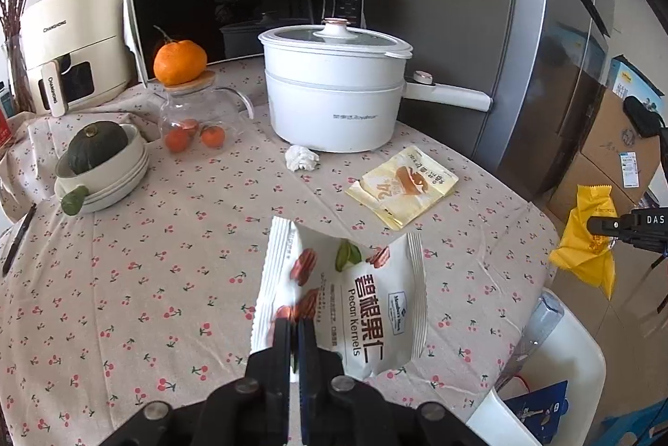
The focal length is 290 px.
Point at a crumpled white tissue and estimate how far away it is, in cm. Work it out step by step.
Position in the image: (301, 159)
Edge pixels: (284, 158), (319, 158)
Size in the image = 319 − 284 = 35 px
Physical size ≈ 5.0 cm
Distance = focal length × physical size ÷ size in the image = 290 × 5.0 ÷ 35 = 41.4 cm
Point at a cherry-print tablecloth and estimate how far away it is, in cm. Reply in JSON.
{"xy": [141, 288], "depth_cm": 28.4}
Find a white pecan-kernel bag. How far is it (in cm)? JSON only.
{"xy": [353, 298], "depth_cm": 13.8}
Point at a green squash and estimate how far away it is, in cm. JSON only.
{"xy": [97, 145], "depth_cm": 32.0}
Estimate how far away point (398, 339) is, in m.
0.13
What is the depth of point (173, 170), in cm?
41.9
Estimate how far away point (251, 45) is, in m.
0.44
